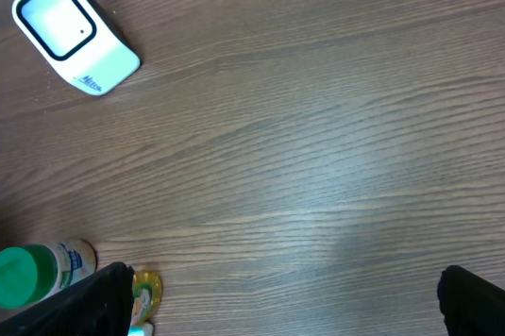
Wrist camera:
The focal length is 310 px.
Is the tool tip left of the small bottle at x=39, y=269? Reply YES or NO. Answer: NO
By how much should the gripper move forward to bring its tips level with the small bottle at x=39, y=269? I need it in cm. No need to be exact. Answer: Approximately 19 cm
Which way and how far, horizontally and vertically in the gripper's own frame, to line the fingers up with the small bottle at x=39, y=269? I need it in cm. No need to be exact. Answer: Left 28 cm / down 17 cm
